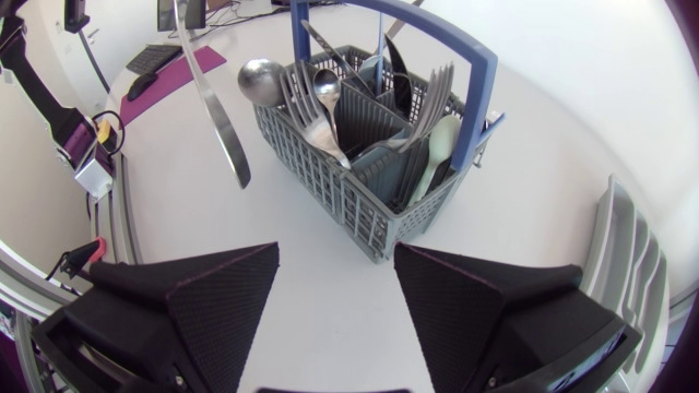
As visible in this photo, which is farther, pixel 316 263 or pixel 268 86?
pixel 316 263

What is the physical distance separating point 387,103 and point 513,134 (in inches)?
11.19

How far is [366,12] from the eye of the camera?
75.4 centimetres

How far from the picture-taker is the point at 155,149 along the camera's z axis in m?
0.380

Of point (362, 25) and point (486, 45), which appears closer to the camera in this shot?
point (486, 45)

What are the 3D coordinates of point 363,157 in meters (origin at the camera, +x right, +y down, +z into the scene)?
(0.019, -0.021, 0.195)

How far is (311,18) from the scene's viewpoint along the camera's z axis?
0.732m

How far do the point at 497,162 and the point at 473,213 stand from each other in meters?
0.112

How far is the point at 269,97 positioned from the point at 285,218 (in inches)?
5.93

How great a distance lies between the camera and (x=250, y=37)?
0.660 meters

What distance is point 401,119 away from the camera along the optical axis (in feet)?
0.659

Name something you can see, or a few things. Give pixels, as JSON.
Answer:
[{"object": "forks", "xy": [431, 93]}]

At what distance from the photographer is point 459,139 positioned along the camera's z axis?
153 mm

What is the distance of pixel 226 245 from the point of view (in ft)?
0.884

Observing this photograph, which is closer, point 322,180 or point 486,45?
point 322,180

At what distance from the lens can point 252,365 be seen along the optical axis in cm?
19.0

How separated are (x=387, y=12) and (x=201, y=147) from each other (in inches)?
14.10

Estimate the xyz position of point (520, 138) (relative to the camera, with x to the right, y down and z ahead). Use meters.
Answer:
(0.325, -0.083, 0.356)
